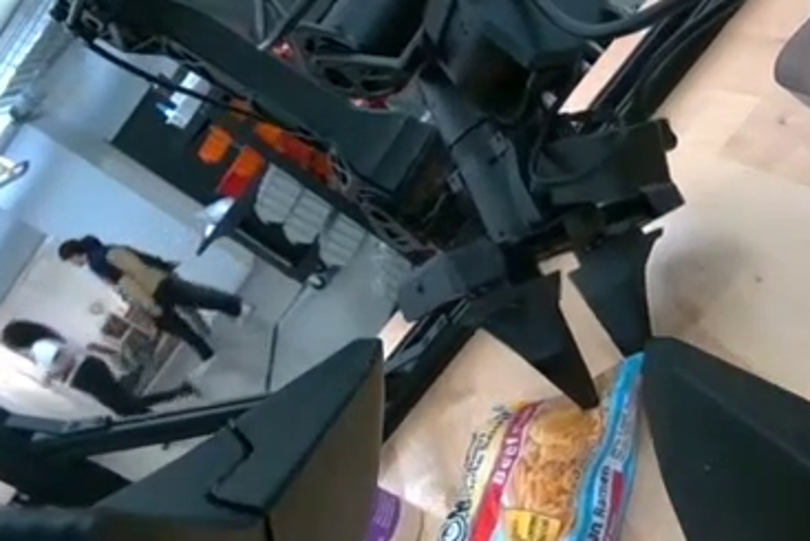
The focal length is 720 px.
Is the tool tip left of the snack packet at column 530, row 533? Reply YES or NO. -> YES
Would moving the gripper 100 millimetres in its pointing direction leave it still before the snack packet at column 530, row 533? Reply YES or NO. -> YES
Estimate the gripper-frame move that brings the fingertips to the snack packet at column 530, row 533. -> 30 millimetres to the right, 189 millimetres down, 171 millimetres forward
